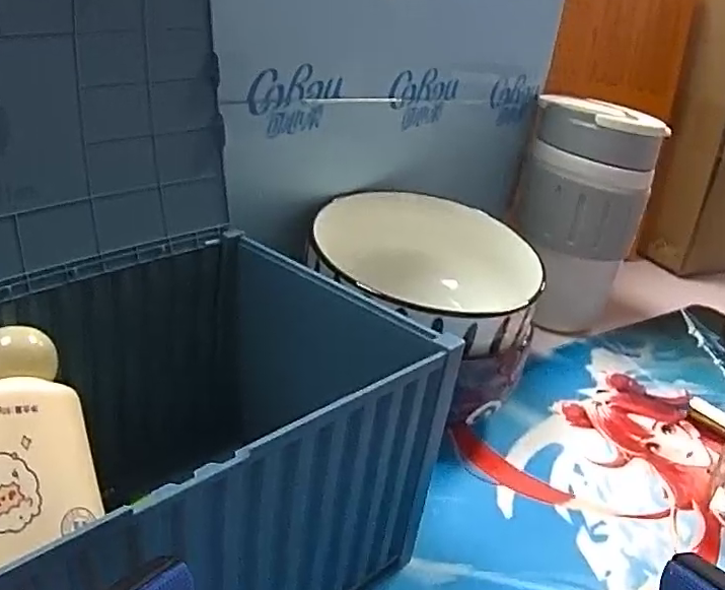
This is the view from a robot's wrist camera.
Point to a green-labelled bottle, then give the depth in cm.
Not in this picture
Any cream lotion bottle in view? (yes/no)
Yes
